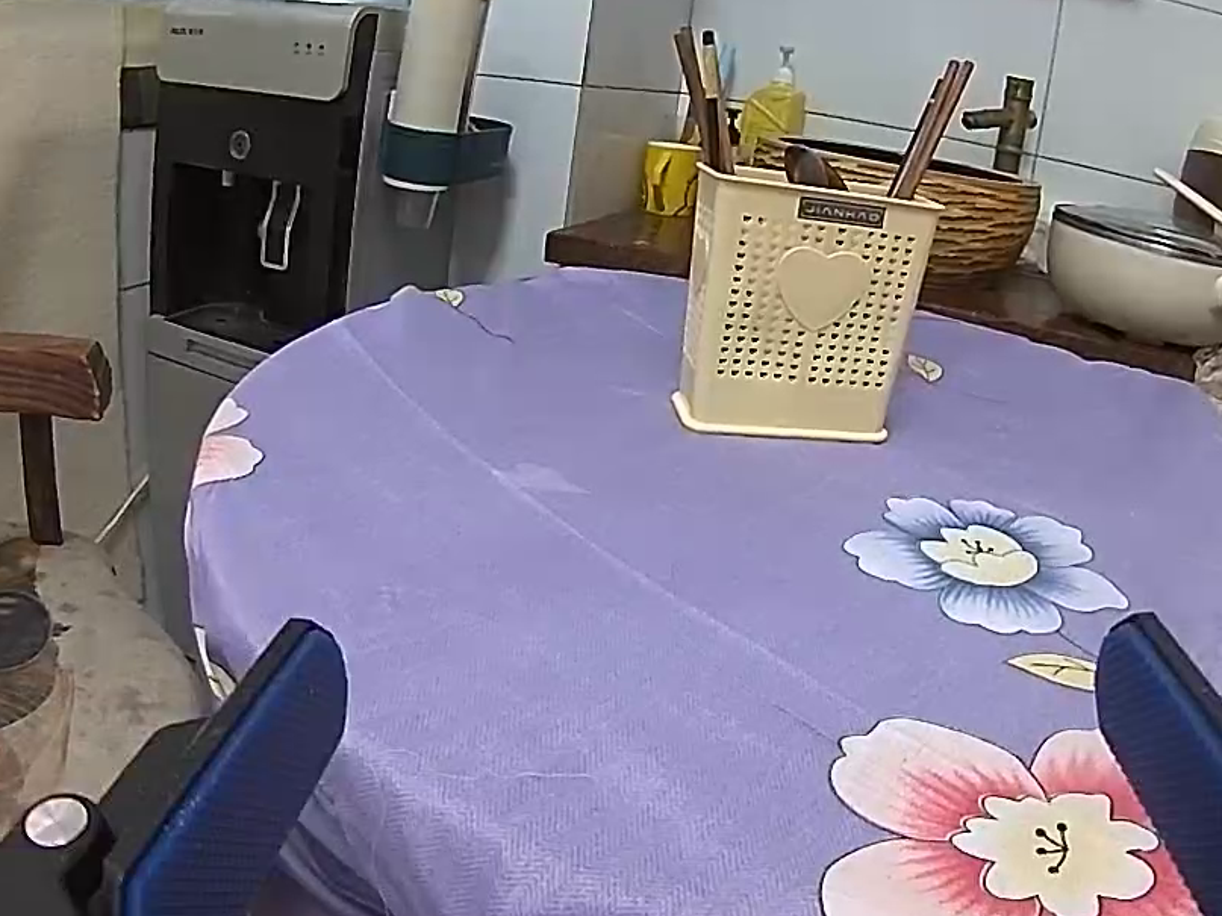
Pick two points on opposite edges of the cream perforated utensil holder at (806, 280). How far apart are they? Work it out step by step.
Actual size ≈ 13.8 cm
Edges: (689, 294), (908, 322)
Size in pixels = √((908 − 689)² + (322 − 294)²) = 221 px
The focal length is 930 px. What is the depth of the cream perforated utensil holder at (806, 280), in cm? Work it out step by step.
Depth = focal length × actual size ÷ size in pixels = 930 × 13.8 ÷ 221 = 58.1 cm
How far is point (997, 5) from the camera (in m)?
1.37
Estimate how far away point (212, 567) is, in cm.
33.4
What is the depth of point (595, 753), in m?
0.28
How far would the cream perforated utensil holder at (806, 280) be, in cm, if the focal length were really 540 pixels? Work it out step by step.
Depth = focal length × actual size ÷ size in pixels = 540 × 13.8 ÷ 221 = 33.7 cm
